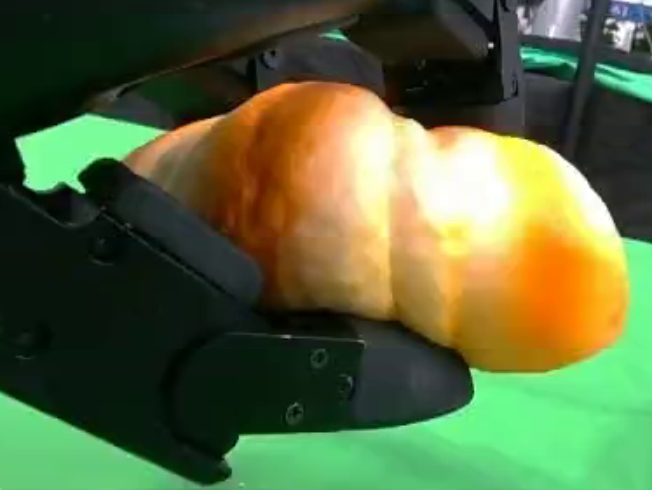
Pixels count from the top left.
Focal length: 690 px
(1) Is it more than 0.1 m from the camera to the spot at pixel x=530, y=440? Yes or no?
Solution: Yes.
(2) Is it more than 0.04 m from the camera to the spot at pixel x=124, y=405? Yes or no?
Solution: Yes.
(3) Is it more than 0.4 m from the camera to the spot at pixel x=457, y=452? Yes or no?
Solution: No.
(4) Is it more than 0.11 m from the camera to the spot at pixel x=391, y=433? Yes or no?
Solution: Yes.
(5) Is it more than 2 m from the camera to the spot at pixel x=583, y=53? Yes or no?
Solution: No.
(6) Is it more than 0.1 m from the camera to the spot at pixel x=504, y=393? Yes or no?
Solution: Yes.
